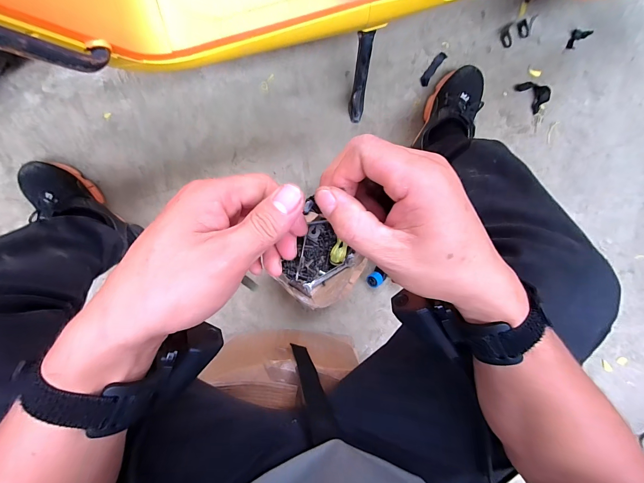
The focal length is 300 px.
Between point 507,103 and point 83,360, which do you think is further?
point 507,103

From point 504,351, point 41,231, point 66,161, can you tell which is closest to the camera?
point 504,351

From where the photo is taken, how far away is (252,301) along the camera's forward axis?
669mm

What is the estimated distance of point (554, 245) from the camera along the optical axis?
11.43 inches

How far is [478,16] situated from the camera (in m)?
0.68

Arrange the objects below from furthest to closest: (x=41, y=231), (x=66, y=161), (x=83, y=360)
1. (x=66, y=161)
2. (x=41, y=231)
3. (x=83, y=360)

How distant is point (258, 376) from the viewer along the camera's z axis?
19.15 inches

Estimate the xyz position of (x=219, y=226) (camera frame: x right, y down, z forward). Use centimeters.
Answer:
(-5.7, -0.8, 16.8)

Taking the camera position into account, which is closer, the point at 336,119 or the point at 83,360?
the point at 83,360

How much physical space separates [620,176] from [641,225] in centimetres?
13.8

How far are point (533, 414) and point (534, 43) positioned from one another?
2.707 feet

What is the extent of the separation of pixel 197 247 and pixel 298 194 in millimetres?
61

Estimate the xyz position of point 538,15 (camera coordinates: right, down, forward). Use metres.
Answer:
(0.497, -0.517, 0.690)

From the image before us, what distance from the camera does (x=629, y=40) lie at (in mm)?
719

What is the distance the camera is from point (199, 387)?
13.84 inches

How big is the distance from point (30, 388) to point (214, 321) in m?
0.53

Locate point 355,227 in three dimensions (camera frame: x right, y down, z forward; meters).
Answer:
(0.019, -0.008, 0.172)

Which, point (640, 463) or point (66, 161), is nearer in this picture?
point (640, 463)

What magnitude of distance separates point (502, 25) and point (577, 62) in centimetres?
20.8

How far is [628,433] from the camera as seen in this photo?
22.2 cm

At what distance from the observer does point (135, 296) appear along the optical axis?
0.15m

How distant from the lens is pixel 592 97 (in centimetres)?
71.6

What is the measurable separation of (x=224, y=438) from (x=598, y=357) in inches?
36.31
